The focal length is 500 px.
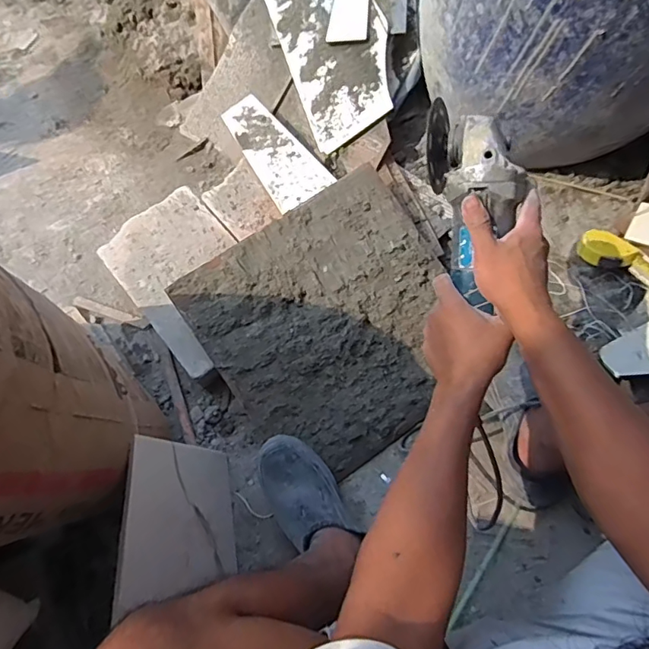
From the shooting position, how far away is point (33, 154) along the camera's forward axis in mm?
1090

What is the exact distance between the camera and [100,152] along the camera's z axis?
1.055 m

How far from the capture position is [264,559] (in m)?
0.762

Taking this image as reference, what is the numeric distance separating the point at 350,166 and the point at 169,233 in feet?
1.144

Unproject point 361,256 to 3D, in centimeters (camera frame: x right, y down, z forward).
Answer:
(6.0, -11.2, 82.5)

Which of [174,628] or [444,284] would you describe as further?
[444,284]

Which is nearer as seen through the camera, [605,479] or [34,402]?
[605,479]

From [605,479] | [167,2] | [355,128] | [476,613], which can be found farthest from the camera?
[167,2]

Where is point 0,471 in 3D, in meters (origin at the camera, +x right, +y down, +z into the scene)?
(-0.267, 0.121, 0.413)

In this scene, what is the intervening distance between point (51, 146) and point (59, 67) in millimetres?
254

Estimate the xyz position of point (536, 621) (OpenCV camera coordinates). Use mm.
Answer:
(221, 310, 525)

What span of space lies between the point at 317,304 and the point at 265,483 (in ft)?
0.928

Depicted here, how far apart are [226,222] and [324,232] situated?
0.588ft

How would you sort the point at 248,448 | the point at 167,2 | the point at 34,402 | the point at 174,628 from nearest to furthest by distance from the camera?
the point at 174,628, the point at 34,402, the point at 248,448, the point at 167,2

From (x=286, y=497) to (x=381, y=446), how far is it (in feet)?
0.555

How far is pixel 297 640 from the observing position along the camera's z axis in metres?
0.391

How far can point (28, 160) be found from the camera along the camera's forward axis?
3.554 ft

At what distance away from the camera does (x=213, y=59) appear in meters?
1.013

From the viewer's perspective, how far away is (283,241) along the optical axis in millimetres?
811

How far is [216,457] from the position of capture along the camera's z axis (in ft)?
2.642

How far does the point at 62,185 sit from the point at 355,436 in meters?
0.777

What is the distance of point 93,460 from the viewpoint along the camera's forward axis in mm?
540

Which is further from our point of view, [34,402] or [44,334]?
[44,334]
